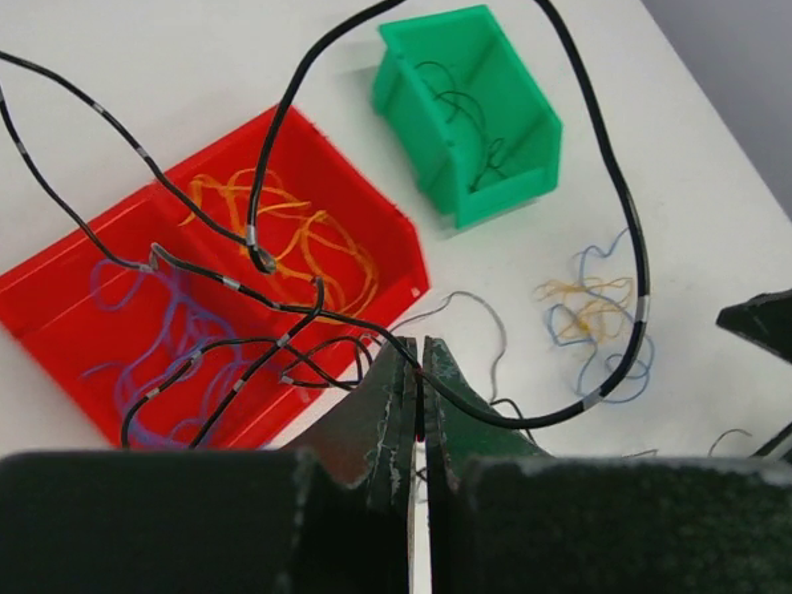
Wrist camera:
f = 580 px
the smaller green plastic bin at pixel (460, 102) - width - 0.13 metres
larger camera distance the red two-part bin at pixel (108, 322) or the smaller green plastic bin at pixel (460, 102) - The smaller green plastic bin
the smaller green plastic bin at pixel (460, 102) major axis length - 0.19 metres
